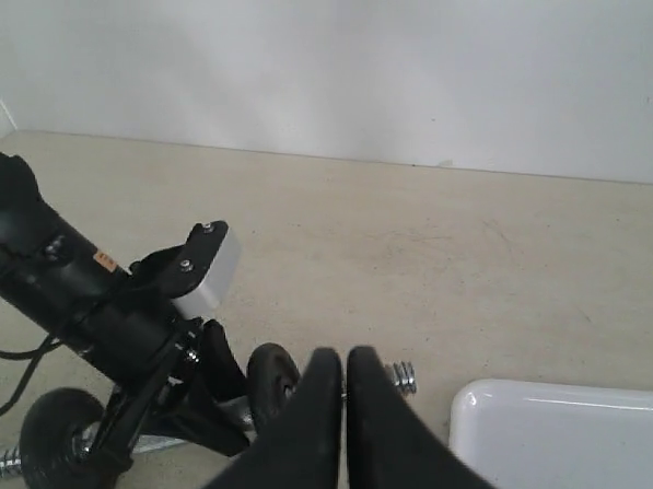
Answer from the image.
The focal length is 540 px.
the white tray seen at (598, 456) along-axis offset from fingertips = 19.6 centimeters
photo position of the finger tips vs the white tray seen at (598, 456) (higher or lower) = higher
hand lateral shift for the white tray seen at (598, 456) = right: 17.6 centimeters
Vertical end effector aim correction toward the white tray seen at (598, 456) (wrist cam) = down
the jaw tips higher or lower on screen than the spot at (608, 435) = higher
